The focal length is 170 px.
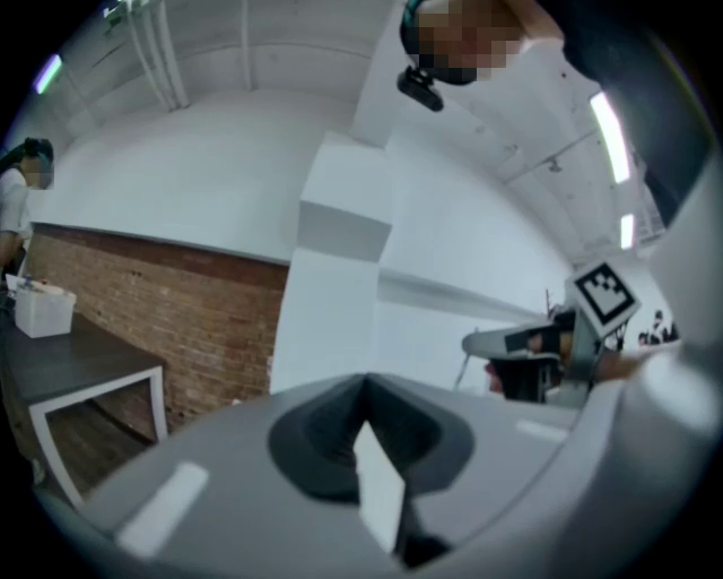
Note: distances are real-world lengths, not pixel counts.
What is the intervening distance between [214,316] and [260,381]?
417 mm

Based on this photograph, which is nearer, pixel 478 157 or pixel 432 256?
pixel 432 256

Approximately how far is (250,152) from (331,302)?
42.55 inches

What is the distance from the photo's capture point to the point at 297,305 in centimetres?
68.2

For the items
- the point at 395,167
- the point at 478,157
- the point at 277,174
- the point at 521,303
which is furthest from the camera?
the point at 478,157

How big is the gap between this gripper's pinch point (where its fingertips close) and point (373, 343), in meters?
0.853

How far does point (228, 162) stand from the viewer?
72.7cm

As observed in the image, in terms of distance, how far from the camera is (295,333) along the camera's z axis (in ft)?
2.164

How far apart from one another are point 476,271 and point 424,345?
646mm

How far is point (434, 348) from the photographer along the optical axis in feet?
3.413

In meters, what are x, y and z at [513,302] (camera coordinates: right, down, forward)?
(1.323, 0.122, 1.210)

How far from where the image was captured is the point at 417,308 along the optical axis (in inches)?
41.47

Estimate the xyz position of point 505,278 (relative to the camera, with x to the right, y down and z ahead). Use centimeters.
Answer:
(123.6, -8.6, 122.4)

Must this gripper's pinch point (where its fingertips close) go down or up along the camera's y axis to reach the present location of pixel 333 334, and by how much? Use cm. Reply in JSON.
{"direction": "down", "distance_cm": 14.0}

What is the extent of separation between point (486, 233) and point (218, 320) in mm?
1996

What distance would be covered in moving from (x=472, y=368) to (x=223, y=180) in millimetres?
2091

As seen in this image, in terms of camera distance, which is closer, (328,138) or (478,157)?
(328,138)

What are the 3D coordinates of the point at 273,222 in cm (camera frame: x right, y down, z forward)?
(-44.3, -33.2, 76.2)

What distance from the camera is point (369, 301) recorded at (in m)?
0.777

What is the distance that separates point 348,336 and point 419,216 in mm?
847

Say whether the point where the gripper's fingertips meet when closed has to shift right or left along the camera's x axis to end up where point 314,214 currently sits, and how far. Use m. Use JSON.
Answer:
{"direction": "left", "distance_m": 0.203}

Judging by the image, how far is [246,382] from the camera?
2.315 feet

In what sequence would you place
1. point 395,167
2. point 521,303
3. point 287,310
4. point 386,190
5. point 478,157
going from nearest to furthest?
point 287,310, point 386,190, point 395,167, point 521,303, point 478,157

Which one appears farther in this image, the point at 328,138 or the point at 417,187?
the point at 417,187

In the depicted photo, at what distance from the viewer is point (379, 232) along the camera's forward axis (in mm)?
724

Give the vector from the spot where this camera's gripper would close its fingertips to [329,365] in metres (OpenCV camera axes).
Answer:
(-0.149, 0.271, 0.563)

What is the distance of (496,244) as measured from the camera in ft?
4.183
